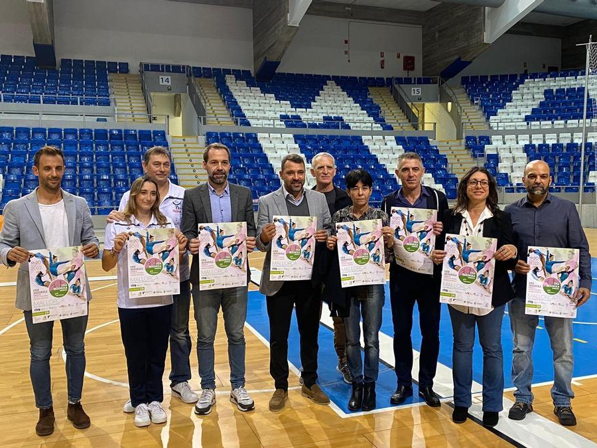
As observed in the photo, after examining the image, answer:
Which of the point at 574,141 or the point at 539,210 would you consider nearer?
the point at 539,210

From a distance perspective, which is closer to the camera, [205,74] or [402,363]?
[402,363]

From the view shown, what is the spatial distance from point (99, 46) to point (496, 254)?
21.3 m

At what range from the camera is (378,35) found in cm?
2383

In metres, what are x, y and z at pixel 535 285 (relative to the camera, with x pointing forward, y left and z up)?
(3.21, -1.42, -0.37)

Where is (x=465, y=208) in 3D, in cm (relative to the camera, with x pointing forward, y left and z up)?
(335, -104, 10)

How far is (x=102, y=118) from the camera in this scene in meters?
17.5

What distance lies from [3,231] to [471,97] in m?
21.9

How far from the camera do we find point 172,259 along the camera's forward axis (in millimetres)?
3367

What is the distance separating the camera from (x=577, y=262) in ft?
10.4

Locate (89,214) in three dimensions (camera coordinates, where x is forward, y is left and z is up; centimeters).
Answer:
(359, 134, 6)

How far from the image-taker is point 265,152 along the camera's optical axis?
17.7 metres

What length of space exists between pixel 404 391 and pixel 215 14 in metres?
21.1

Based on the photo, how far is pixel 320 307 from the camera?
3.76 metres

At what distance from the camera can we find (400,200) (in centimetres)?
365

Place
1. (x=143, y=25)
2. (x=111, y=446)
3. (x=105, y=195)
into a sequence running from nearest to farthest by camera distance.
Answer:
(x=111, y=446) < (x=105, y=195) < (x=143, y=25)

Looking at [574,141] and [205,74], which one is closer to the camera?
[574,141]

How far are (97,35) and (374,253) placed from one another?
20.8 m

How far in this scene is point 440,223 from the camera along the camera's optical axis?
343 cm

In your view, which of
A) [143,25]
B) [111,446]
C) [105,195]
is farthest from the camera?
[143,25]

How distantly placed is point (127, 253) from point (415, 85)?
21.5m

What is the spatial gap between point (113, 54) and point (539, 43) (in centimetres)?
1854

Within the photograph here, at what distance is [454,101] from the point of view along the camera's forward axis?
2209cm
